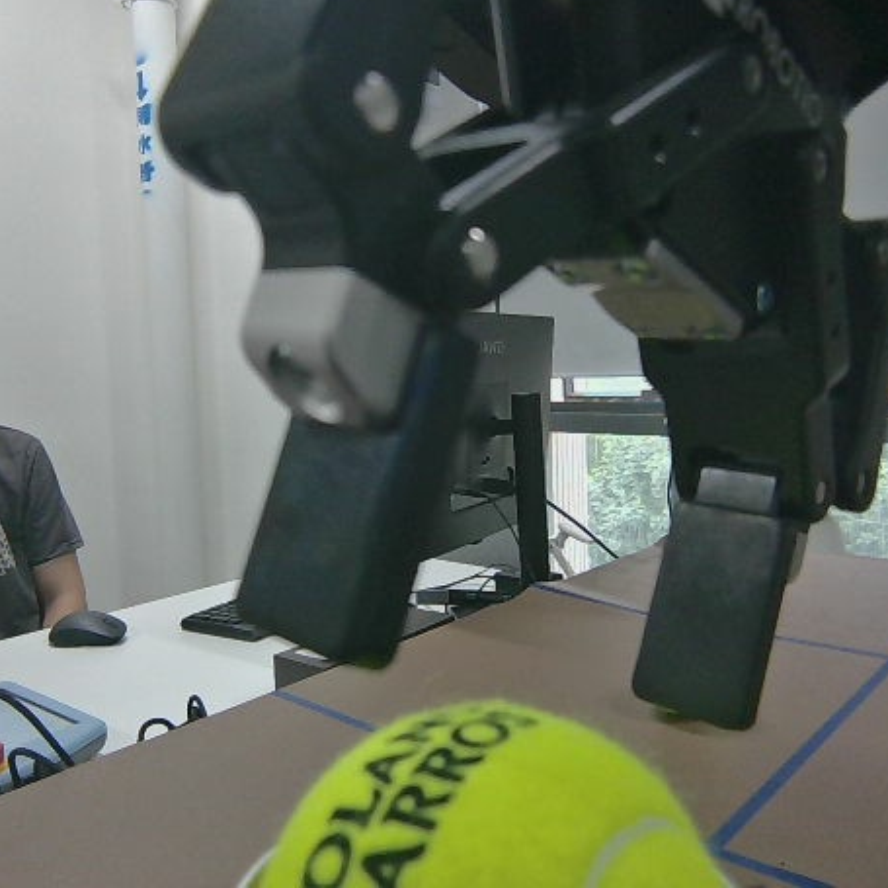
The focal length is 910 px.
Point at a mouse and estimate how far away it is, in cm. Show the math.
Location: (80, 629)
Edges: (51, 629), (125, 626)
Span in the image = sqrt((125 - 51)^2 + (629 - 626)^2) = 74 px
Real span ≈ 9.9 cm
Depth = focal length * real span / span in the image = 910 * 9.9 / 74 = 121.7 cm
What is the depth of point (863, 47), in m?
0.152
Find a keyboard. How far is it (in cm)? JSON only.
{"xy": [219, 619], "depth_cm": 129.8}
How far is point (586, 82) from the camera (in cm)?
12.0
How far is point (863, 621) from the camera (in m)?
0.927
